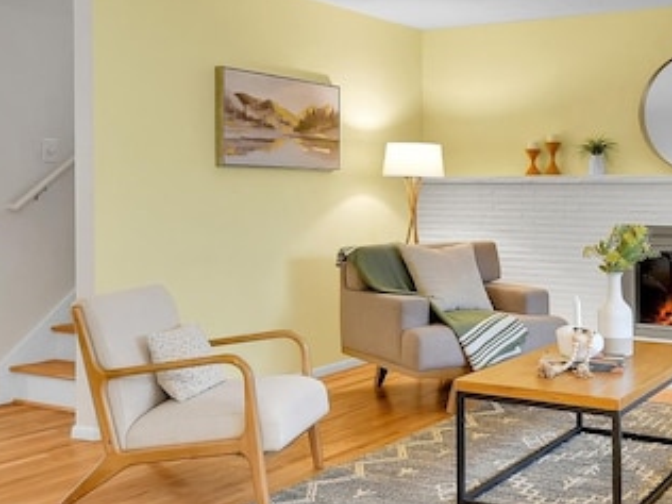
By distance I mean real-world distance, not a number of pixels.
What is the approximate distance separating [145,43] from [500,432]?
2.53 metres

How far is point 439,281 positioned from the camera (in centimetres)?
538

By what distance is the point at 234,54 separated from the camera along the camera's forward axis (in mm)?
5187

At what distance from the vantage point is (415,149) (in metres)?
5.99

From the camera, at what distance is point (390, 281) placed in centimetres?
539

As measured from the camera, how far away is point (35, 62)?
545cm

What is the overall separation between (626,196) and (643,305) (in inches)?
28.4

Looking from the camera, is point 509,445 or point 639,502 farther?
point 509,445

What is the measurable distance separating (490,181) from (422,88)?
93 cm

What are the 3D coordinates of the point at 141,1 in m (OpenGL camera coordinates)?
(-0.93, 1.21, -4.64)

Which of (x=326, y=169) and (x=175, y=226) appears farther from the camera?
(x=326, y=169)

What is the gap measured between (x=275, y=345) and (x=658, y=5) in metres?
3.14

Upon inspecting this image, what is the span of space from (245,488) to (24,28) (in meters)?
3.05

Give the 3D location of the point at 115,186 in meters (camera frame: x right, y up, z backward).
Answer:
(-1.03, 0.31, -4.54)

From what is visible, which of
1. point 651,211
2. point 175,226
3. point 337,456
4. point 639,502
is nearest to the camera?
point 639,502

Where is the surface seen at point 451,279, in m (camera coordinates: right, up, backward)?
(0.67, -0.16, -5.43)

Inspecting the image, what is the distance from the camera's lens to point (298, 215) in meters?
5.71

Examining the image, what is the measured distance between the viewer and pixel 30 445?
446 centimetres

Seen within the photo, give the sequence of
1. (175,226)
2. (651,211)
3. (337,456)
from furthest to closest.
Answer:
(651,211), (175,226), (337,456)

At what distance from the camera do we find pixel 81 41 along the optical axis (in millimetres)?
4447

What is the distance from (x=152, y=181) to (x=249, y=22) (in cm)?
116

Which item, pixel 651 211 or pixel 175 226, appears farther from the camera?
pixel 651 211

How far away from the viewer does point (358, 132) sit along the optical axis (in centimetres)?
622
